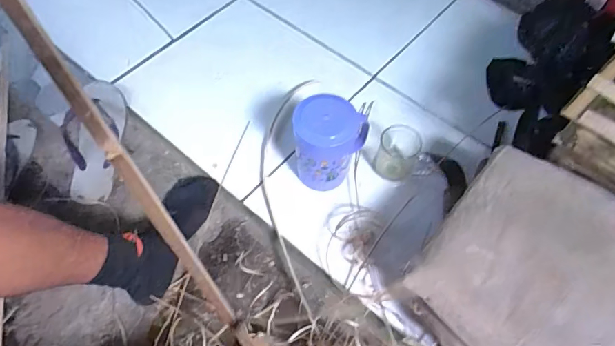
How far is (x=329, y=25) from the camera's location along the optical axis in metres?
1.049

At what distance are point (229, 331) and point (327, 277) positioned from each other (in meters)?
0.178

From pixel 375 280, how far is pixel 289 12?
27.15 inches

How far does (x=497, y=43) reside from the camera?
96.8cm

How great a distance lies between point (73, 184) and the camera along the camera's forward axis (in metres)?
0.820

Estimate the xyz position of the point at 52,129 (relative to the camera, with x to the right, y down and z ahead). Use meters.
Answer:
(-0.515, -0.088, 0.875)

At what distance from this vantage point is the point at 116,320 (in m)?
0.716

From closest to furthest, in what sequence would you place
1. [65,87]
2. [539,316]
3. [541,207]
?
[65,87], [539,316], [541,207]

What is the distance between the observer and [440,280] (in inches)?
21.97

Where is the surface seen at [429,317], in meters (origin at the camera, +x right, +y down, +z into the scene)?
(0.166, 0.197, 0.592)

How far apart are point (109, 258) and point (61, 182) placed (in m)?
0.292

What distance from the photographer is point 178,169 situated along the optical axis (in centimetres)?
82.7

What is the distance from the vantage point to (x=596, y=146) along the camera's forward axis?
60.0cm

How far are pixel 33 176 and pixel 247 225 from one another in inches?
17.42

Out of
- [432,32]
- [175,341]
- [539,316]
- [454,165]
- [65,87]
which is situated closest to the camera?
[65,87]

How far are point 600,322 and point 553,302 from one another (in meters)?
0.053

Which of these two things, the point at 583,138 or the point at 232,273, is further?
the point at 232,273

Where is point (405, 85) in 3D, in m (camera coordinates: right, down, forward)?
(0.207, -0.186, 0.920)

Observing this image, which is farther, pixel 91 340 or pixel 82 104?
pixel 91 340

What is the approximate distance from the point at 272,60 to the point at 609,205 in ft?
2.143

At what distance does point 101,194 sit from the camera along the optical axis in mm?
806

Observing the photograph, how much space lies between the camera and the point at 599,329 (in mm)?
509

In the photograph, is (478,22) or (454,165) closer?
(454,165)
